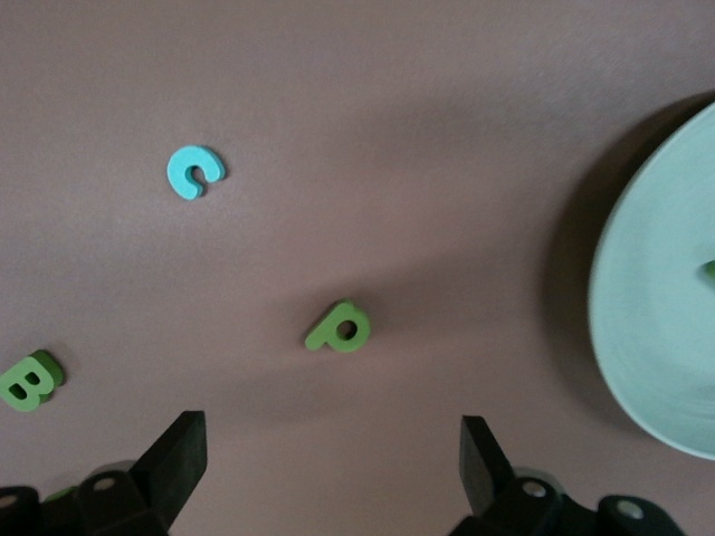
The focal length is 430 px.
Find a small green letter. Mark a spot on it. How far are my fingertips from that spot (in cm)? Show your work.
Where the fingertips would meet: at (333, 436), depth ≈ 16.4 cm
Small green letter: at (329, 332), depth ≈ 22.6 cm
Forward = object depth - fingertip depth = 22.6 - 16.4 = 6.2 cm
Right of the fingertips ≈ -0.6 cm
Down from the fingertips ≈ -3.1 cm
Straight-line distance = √(forward² + right² + down²) = √(6.2² + (-0.6)² + (-3.1)²) = 7.0 cm
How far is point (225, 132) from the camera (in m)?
0.208
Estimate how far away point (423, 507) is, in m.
0.265
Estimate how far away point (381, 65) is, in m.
0.202
